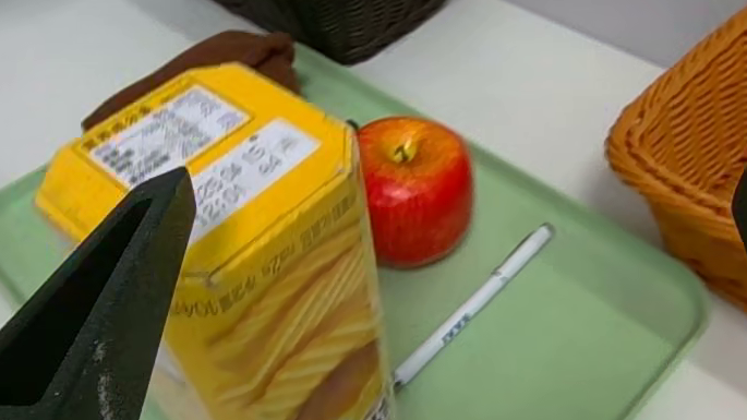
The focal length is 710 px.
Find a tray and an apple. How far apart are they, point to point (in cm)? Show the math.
Tray: pixel (513, 410), depth ≈ 35.0 cm
Apple: pixel (417, 163), depth ≈ 37.5 cm
Difference across the image ≈ 13.3 cm
Depth difference = 37.5 - 35.0 = 2.5 cm
Total distance = √(difference across the image² + depth difference²) = √(13.3² + 2.5²) = 13.5 cm
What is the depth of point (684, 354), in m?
0.36
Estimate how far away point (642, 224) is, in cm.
43.3
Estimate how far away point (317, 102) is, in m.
0.53
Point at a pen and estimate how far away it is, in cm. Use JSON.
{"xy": [538, 239], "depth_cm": 41.8}
